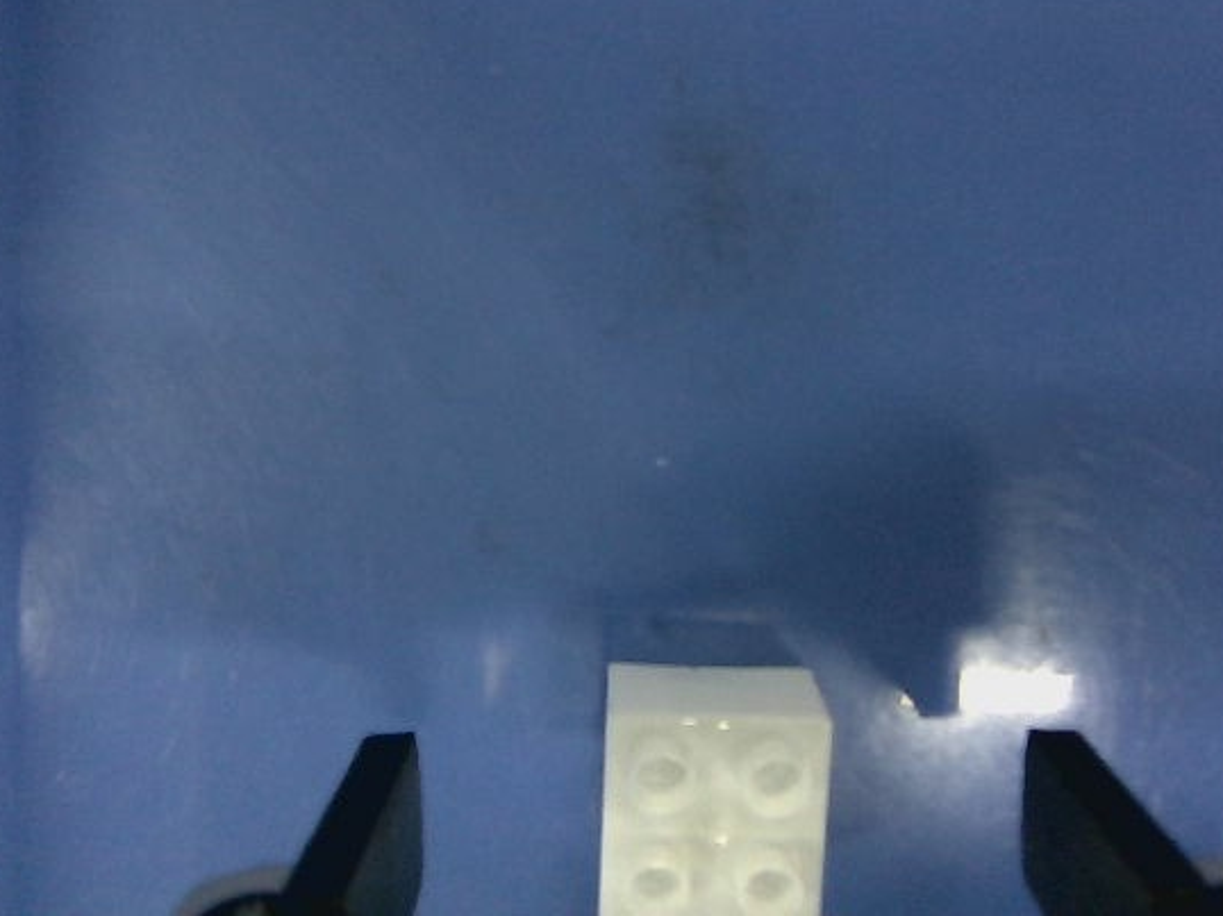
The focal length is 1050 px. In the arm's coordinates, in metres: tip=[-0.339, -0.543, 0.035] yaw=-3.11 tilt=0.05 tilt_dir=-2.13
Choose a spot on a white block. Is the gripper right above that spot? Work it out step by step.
White block: pixel (717, 751)
Where the gripper would land: (723, 738)
Error right in the image: about -0.001 m
Error up in the image: about -0.002 m
Image right, in the arm's axes = (cos(yaw), sin(yaw)) = (cos(-3.11), sin(-3.11)) = (-1.000, -0.032)
Image up, in the arm's axes = (-sin(yaw), cos(yaw)) = (0.032, -1.000)
Move = error right * image right + error up * image up = -0.001 * (-1.000, -0.032) + (-0.002) * (0.032, -1.000) = (0.001, 0.002) m
New position = tip + move = (-0.339, -0.543) + (0.001, 0.002) = (-0.338, -0.541) m
Length of the move = sqrt(0.001^2 + 0.002^2) = 0.002 m
Lined up (within 0.02 m)? 0.002 < 0.02, so yes
